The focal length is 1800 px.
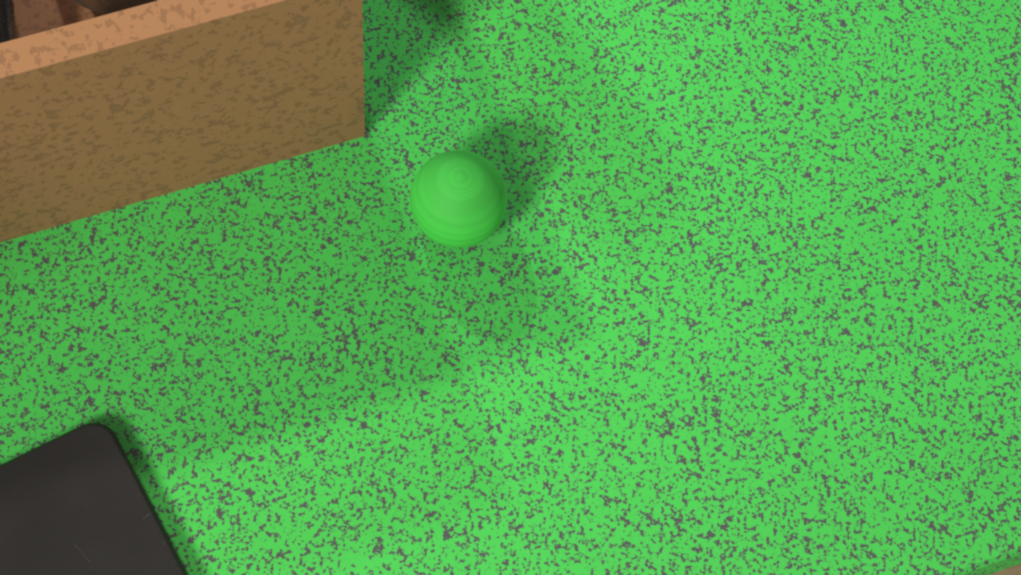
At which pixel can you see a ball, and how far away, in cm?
(458, 198), 71.7 cm

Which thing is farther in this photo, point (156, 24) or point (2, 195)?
point (2, 195)

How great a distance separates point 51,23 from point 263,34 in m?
0.153

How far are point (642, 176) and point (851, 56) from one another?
114 mm

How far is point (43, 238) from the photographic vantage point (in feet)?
2.426

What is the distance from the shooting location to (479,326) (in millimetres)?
736

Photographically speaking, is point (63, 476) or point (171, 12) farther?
point (63, 476)

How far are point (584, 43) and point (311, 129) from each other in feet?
0.430

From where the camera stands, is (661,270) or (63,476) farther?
(661,270)

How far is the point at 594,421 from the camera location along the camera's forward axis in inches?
28.47

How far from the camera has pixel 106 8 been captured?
2.514 feet

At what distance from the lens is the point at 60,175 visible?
707mm

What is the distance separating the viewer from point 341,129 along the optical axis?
2.478 feet

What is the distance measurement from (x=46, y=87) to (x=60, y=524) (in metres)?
0.166

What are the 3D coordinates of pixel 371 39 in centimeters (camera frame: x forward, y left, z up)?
(78.7, 6.1, 10.8)

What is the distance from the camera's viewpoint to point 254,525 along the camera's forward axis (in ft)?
2.287

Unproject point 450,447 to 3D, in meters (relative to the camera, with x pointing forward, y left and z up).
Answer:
(0.715, 0.024, -0.063)

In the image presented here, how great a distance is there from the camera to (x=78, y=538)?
0.682 meters
